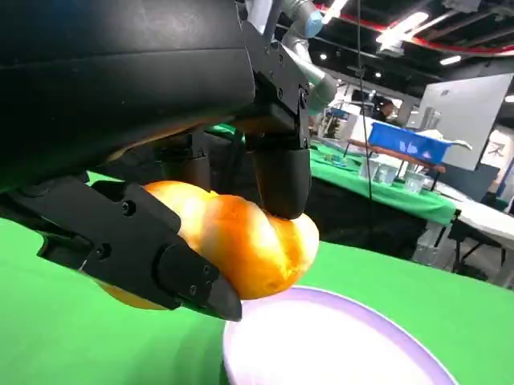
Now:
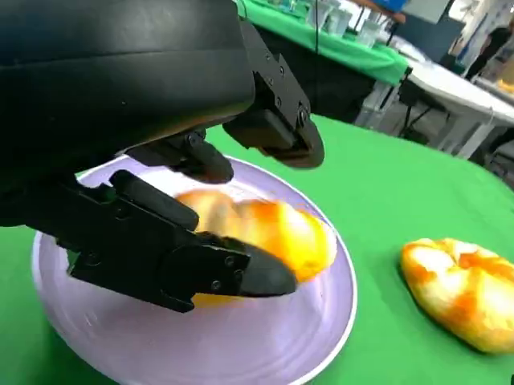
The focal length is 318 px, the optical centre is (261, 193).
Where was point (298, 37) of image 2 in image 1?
[353, 187]
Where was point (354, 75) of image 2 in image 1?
[406, 217]
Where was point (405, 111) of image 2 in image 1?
[454, 247]
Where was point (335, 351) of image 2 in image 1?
out of view
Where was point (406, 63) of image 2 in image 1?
[453, 205]
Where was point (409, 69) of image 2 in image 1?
[458, 211]
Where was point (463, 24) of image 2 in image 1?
[498, 169]
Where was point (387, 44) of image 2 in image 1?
[431, 189]
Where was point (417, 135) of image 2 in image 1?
[475, 272]
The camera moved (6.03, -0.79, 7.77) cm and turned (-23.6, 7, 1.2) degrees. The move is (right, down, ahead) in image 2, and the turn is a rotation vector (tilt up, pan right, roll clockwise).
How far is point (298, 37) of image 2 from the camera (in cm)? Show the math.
Match in image 1: (353, 187)
Lens distortion: small
Corrected for the turn = (353, 187) rotated by (23.6, -7, -1.2) degrees = (317, 47)
Parallax in x = 317 − 298 = 19 px
Pixels from centre = 317 − 261 = 56 px
Depth = (focal length × move right − pixels from centre × move ahead) ÷ parallax = (318 × 6.03 − 56 × 7.77) ÷ 19 = (1917.54 − 435.12) ÷ 19 = 1482.42 ÷ 19 = 78.0 cm
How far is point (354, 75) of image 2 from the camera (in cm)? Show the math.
Match in image 1: (406, 217)
Lens distortion: small
Corrected for the turn = (406, 217) rotated by (23.6, -7, -1.2) degrees = (367, 81)
Parallax in x = 367 − 354 = 13 px
Pixels from centre = 367 − 261 = 106 px
Depth = (focal length × move right − pixels from centre × move ahead) ÷ parallax = (318 × 6.03 − 106 × 7.77) ÷ 13 = (1917.54 − 823.62) ÷ 13 = 1093.92 ÷ 13 = 84.1 cm
